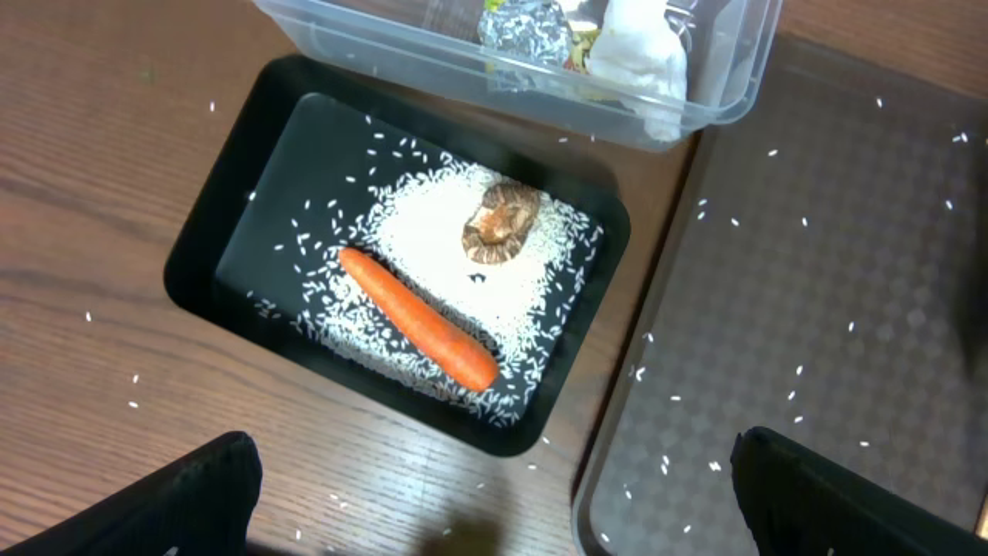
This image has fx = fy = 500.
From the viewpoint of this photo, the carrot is 33.8 centimeters away.
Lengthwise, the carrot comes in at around 13.9 centimeters.
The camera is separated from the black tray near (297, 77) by 36.2 centimeters.
